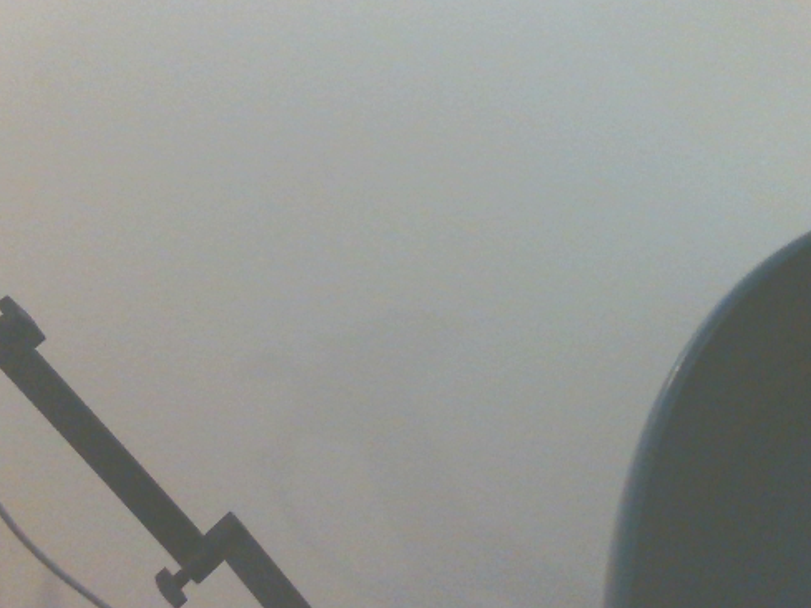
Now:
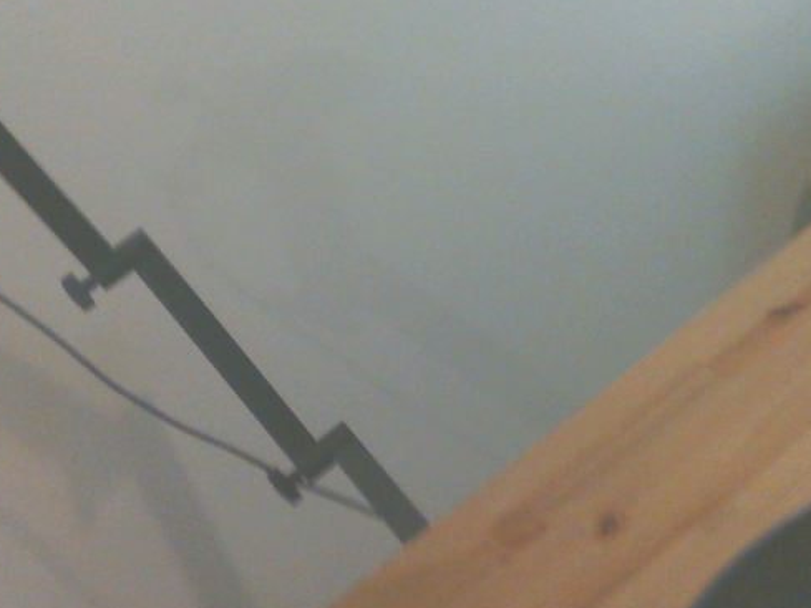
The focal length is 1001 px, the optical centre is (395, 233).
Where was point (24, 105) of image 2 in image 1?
[128, 402]
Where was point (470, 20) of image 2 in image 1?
[556, 269]
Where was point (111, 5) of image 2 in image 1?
[206, 299]
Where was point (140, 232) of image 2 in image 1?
[230, 517]
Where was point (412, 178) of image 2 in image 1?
[518, 436]
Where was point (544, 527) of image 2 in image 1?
out of view
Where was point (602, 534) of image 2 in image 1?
out of view
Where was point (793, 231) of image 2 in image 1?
out of view
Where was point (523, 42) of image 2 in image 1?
[615, 284]
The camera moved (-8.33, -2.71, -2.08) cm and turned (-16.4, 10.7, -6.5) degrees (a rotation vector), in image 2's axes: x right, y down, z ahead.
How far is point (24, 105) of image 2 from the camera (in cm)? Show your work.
Match in image 1: (128, 402)
Lens distortion: small
Without the rotation = (128, 402) rotated by (16.4, -10.7, 6.5) degrees = (-87, 70)
Shift in x = -87 − 24 = -111 px
Pixels from centre = -87 − 395 = -482 px
Depth = (focal length × move right − pixels from centre × move ahead) / shift = (1001 × (-8.33) − (-482) × (-2.08)) / (-111) = (-8338.33 − 1002.56) / (-111) = -9340.89 / (-111) = 84.2 cm
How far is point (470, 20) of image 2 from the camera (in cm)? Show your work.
Match in image 1: (556, 269)
Lens distortion: small
Without the rotation = (556, 269) rotated by (16.4, -10.7, 6.5) degrees = (380, -14)
Shift in x = 380 − 470 = -90 px
Pixels from centre = 380 − 395 = -15 px
Depth = (focal length × move right − pixels from centre × move ahead) / shift = (1001 × (-8.33) − (-15) × (-2.08)) / (-90) = (-8338.33 − 31.2) / (-90) = -8369.53 / (-90) = 93.0 cm
